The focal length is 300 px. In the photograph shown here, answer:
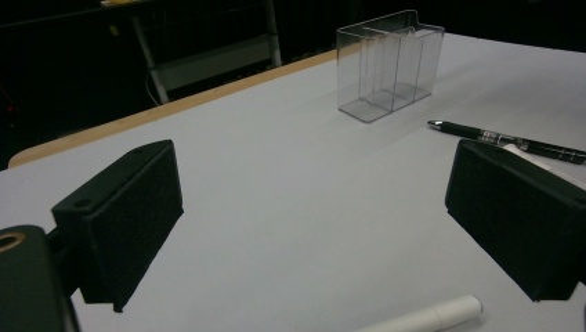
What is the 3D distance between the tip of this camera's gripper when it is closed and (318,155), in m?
0.219

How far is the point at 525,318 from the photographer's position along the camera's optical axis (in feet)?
0.574

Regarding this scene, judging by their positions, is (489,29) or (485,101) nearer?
(485,101)

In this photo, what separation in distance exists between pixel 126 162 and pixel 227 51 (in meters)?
1.848

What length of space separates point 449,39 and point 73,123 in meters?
1.970

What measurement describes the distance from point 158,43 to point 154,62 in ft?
1.068

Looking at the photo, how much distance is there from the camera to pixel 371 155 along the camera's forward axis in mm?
320

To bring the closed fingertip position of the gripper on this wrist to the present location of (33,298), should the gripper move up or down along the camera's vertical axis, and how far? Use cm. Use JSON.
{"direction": "down", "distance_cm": 1.8}

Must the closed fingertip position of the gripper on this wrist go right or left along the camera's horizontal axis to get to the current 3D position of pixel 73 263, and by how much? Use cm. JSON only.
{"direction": "left", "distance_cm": 5.5}

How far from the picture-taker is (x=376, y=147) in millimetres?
331

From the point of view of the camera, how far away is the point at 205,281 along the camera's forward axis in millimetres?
219

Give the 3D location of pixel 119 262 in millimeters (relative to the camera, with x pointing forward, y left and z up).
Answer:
(67, 39, -21)

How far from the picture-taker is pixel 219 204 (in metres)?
0.284

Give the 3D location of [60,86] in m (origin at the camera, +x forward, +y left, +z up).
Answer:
(1.625, 1.272, 0.436)

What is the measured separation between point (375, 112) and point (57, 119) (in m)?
1.979

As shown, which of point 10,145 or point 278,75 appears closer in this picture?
point 278,75

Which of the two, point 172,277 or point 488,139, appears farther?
point 488,139

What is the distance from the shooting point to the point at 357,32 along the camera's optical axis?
0.361 meters

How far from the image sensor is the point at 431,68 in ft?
1.283

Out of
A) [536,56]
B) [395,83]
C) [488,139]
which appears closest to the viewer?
[488,139]

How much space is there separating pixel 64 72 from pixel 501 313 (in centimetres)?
204.9

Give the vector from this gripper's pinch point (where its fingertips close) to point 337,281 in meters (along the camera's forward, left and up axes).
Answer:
(0.096, -0.021, -0.078)

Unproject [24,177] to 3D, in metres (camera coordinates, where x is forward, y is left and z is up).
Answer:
(0.356, 0.321, -0.014)

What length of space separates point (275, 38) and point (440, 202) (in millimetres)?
1803

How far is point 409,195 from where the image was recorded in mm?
266

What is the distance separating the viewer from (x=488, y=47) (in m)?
0.546

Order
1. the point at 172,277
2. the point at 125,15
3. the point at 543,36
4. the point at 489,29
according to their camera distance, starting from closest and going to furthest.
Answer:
the point at 172,277 < the point at 543,36 < the point at 489,29 < the point at 125,15
